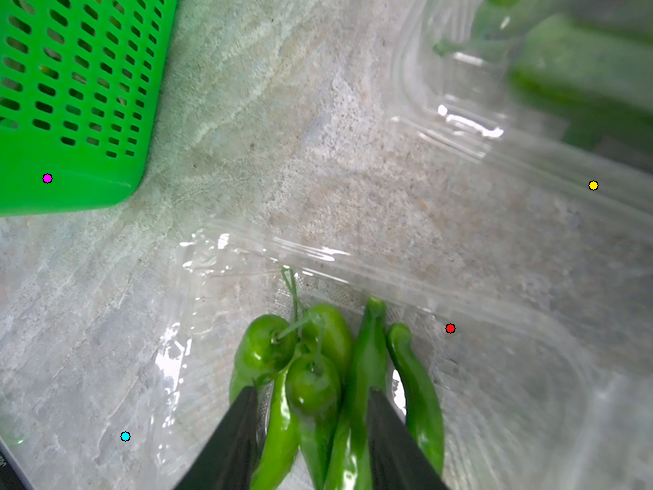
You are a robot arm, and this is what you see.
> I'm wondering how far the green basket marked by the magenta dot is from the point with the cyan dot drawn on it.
The distance is about 174 mm.
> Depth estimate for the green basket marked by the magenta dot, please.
Maybe 130 mm.
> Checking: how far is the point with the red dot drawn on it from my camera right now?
Somewhere near 130 mm.
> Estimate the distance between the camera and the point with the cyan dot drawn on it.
Estimated at 195 mm.
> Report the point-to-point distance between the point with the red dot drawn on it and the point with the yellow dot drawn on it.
78 mm or so.
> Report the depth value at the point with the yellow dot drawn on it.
Looks like 115 mm.
